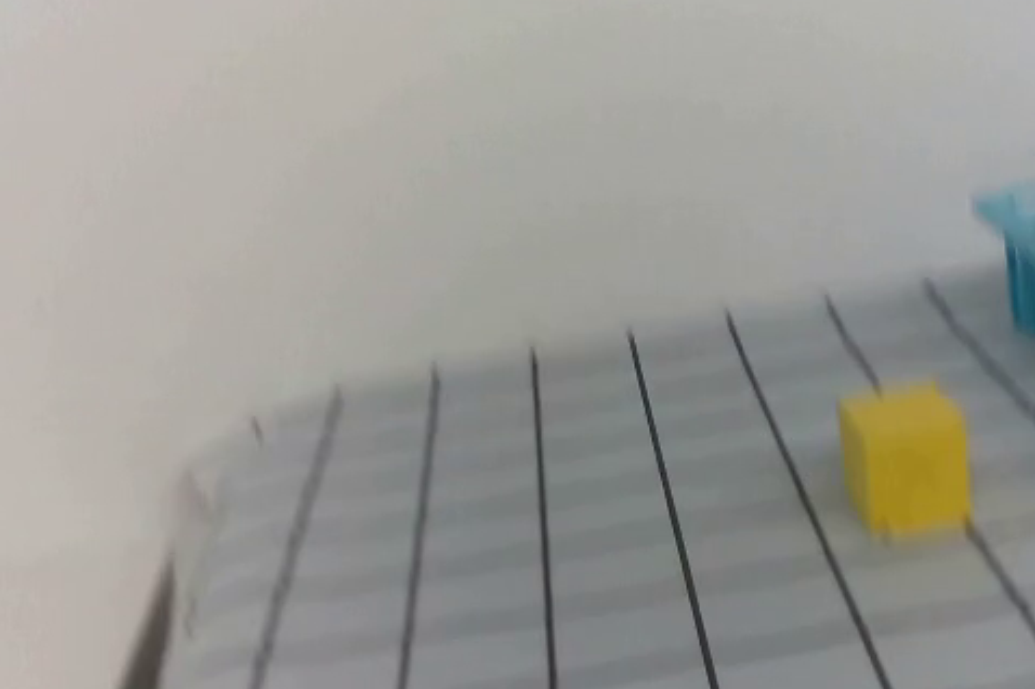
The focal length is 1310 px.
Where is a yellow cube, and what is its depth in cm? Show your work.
Pixel: (906, 447)
Opposite edges: (895, 388), (918, 531)
Apparent span = sqrt((918 - 895)^2 + (531 - 388)^2) = 145 px
Actual span ≈ 5.4 cm
Distance = focal length * actual span / apparent span = 1310 * 5.4 / 145 = 48.8 cm
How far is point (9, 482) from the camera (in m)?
0.652
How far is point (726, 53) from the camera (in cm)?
60.4
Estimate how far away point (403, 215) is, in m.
0.621
